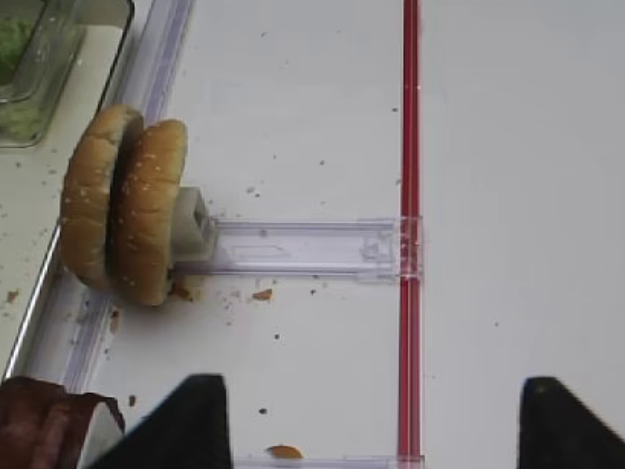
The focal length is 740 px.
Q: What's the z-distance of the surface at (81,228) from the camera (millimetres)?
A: 330 mm
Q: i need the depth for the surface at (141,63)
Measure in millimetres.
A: 489 mm
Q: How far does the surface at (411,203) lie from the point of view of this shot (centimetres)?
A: 40.6 cm
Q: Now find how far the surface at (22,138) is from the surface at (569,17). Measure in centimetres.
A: 35.2 cm
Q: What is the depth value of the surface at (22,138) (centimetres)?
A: 45.1 cm
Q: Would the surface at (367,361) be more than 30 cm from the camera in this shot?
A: yep
